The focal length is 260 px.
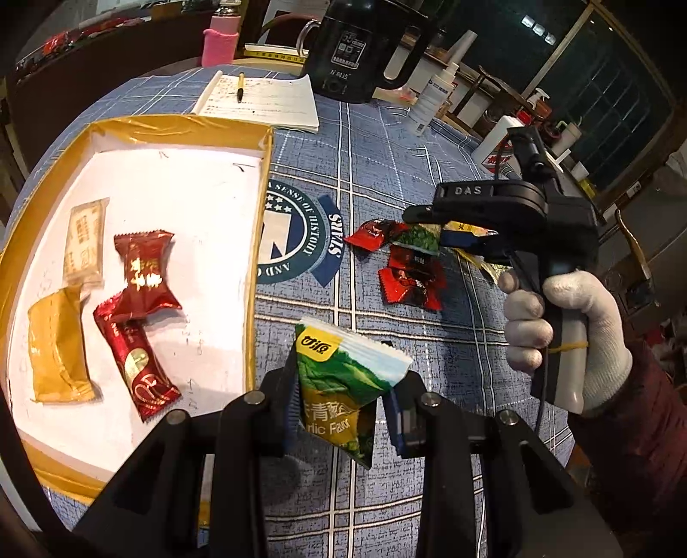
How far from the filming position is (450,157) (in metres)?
0.450

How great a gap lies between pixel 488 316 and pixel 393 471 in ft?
0.659

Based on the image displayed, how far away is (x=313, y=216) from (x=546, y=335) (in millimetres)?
216

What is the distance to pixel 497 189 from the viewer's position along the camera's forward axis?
0.475 ft

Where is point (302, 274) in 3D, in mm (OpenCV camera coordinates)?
(-30, -7, 208)

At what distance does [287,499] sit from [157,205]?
24.9 centimetres

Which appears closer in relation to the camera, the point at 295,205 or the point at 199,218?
the point at 199,218

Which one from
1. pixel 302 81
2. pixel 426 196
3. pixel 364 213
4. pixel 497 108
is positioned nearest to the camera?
pixel 364 213

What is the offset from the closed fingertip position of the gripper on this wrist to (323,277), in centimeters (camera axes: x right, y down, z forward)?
(-1.4, -3.9, 8.3)

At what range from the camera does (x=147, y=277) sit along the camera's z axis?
129 millimetres

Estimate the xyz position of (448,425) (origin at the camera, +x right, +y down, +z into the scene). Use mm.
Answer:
(31, 41, 63)

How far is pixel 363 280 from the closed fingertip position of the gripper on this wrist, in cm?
10.6

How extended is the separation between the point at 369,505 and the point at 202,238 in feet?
0.781

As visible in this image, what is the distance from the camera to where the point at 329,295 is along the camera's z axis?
0.684 feet

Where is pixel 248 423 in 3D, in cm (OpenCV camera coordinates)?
(-2.6, 4.0, 6.5)

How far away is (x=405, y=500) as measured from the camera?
145mm

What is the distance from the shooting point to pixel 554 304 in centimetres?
13.4

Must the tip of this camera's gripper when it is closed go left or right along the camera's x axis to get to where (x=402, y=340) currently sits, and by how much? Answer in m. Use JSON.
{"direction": "right", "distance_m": 0.052}

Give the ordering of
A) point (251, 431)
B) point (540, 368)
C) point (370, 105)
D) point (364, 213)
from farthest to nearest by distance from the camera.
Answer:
point (370, 105)
point (364, 213)
point (540, 368)
point (251, 431)

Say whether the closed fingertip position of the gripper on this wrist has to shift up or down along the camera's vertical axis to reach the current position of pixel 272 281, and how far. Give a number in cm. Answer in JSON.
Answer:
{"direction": "up", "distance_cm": 3.6}

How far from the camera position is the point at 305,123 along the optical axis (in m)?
0.305

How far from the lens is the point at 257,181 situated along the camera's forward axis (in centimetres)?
23.5

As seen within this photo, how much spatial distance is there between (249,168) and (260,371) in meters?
0.196

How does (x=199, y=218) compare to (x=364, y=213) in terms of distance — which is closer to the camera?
(x=199, y=218)

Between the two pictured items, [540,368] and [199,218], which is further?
[199,218]

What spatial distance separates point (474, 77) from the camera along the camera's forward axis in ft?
3.220

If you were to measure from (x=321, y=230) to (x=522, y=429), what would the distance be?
0.216 meters
